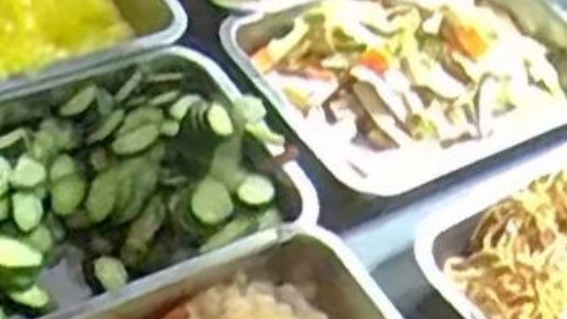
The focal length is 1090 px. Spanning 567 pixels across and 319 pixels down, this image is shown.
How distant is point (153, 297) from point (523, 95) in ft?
1.164

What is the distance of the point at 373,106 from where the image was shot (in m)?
0.839

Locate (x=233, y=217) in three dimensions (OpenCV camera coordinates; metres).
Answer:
(-0.033, 0.039, 0.732)

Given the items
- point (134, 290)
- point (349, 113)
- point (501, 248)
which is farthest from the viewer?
point (349, 113)

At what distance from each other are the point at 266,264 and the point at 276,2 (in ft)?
0.859

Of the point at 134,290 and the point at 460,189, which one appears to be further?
the point at 460,189

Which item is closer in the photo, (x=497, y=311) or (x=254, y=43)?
(x=497, y=311)

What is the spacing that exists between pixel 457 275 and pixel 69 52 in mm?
320

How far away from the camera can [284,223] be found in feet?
2.373

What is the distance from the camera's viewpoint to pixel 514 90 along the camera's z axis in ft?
2.828

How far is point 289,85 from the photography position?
84.6 centimetres

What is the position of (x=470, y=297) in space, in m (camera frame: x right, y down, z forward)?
(0.125, 0.093, 0.741)

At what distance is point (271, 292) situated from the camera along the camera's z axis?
699 millimetres

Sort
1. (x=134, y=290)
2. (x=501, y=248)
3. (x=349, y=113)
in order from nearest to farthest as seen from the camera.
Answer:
(x=134, y=290)
(x=501, y=248)
(x=349, y=113)

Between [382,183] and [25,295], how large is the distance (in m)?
0.273

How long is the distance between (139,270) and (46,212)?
0.267 ft

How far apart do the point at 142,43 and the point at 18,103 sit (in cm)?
10.7

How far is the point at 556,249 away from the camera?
0.731 meters

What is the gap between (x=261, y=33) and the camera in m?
0.865

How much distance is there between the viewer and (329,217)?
0.749 metres

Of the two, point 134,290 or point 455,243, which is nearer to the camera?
point 134,290

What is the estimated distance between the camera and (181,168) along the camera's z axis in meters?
0.748

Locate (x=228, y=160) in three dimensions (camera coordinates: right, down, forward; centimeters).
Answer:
(-3.8, 0.1, 75.6)
